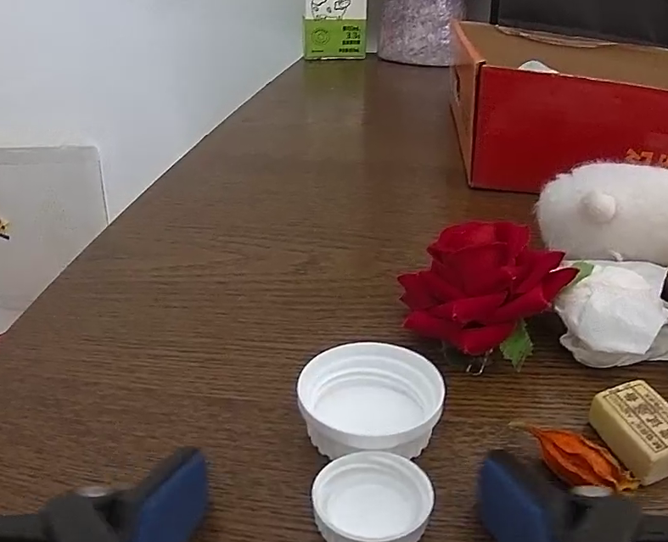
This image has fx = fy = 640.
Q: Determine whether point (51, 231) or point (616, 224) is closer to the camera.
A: point (616, 224)
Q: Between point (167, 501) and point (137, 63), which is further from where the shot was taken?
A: point (137, 63)
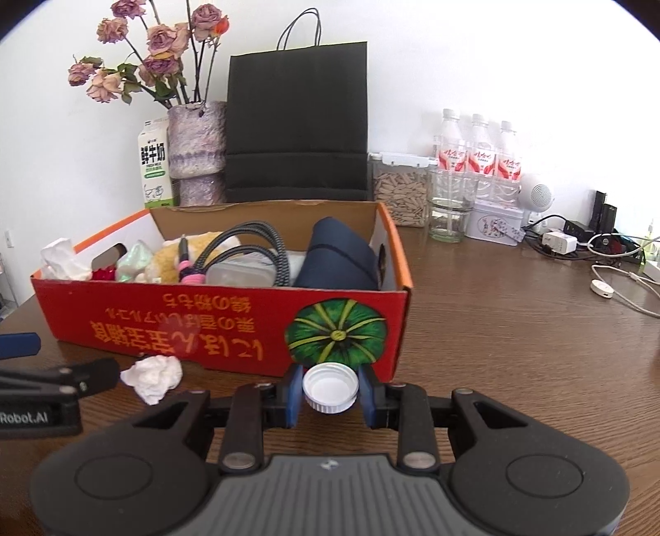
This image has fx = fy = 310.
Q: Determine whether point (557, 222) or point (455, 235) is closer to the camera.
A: point (455, 235)
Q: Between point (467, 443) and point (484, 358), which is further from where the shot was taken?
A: point (484, 358)
